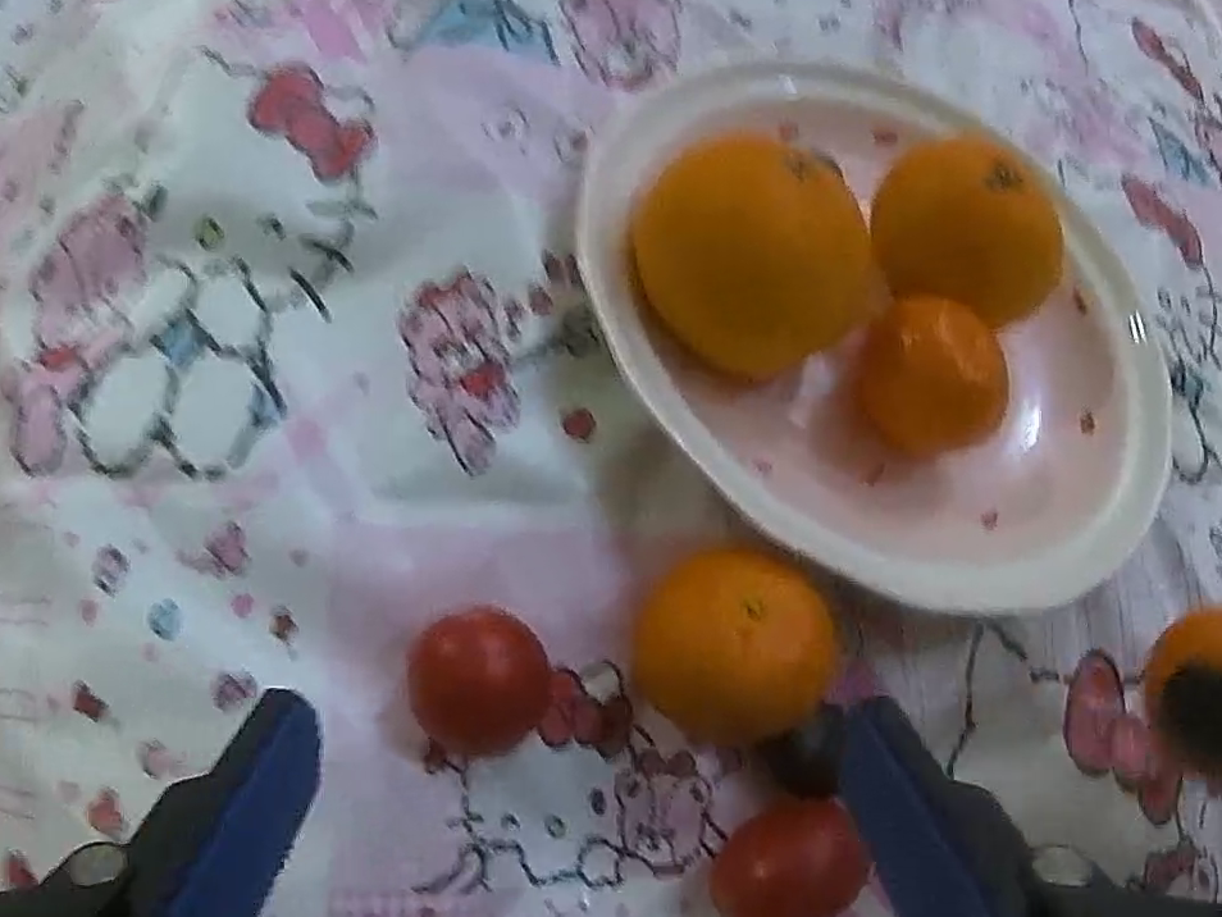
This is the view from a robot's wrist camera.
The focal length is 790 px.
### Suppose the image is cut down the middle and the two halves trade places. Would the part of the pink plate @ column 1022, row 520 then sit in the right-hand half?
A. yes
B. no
B.

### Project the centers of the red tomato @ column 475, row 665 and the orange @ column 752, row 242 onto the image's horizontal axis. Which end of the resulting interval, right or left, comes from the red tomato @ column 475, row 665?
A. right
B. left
B.

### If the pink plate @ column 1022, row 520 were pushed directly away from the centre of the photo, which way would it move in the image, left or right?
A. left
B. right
B.

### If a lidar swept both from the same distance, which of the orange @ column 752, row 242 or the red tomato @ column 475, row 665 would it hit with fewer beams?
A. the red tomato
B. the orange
A.

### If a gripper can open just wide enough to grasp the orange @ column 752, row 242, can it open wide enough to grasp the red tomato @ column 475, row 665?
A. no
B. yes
B.

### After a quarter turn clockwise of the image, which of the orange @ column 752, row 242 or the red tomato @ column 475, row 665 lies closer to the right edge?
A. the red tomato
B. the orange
B.

